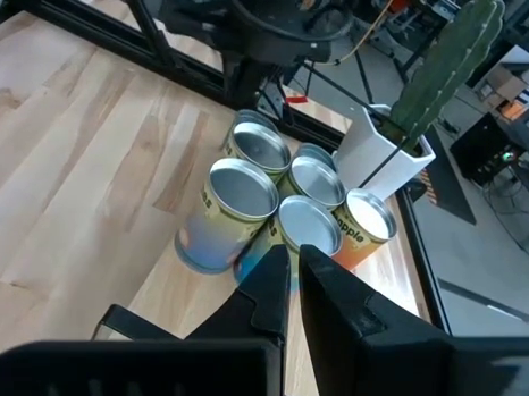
<question>Hey, which is nearer the camera, the plant pot at pixel (367, 148) or the cactus at pixel (458, 51)? Answer in a sentence.</question>
<answer>In this photo, of the plant pot at pixel (367, 148) and the cactus at pixel (458, 51), the one closer to the camera is the cactus.</answer>
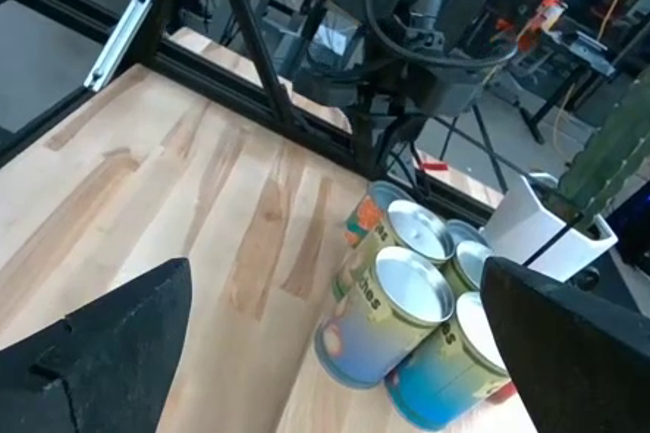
<question>Hey, which is nearer the camera, the plant pot at pixel (523, 226) or the cactus at pixel (647, 116)? Answer in a sentence.</question>
<answer>In this photo, of the plant pot at pixel (523, 226) and the cactus at pixel (647, 116), the one closer to the camera is the cactus.</answer>
